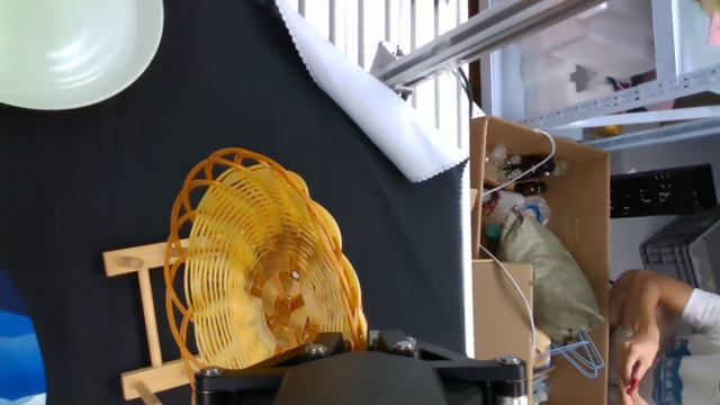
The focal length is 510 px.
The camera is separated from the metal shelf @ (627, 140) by 186 cm.
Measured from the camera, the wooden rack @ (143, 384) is 45 cm away.
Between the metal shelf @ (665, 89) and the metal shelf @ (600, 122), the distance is 31 cm.
